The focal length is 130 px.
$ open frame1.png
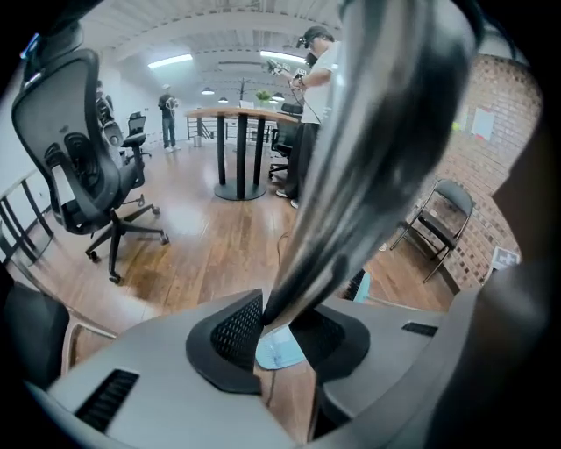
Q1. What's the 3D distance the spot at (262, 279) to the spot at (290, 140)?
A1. 188.7 centimeters

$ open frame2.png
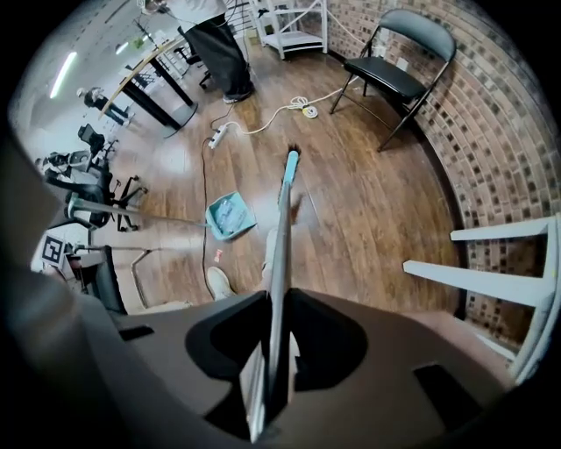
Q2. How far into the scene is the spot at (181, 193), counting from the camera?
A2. 88.1 centimeters

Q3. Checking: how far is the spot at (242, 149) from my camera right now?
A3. 83.8 centimeters

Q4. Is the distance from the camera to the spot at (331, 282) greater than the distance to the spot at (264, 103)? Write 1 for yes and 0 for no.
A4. 0

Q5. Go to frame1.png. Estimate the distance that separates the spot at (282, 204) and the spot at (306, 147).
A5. 57.8 centimeters

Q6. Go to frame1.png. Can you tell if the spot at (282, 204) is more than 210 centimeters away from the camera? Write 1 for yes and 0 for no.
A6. 0

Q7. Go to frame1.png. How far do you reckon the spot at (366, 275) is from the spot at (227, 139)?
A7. 513.3 centimeters

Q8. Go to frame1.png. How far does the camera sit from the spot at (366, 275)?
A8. 50.4 centimeters

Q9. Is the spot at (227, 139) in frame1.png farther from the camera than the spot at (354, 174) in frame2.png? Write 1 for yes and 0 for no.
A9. 1

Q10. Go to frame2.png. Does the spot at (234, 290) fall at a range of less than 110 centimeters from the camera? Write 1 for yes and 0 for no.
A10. 1

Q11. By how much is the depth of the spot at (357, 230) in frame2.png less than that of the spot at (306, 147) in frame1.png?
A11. 39.8 centimeters

